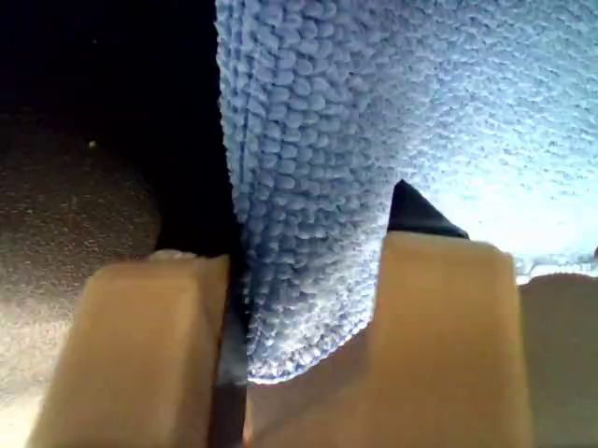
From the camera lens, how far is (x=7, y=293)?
0.15 metres

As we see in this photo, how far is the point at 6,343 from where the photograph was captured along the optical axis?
0.507ft

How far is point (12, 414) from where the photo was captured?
17.0cm

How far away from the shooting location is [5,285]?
0.14 metres

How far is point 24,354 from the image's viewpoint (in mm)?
159
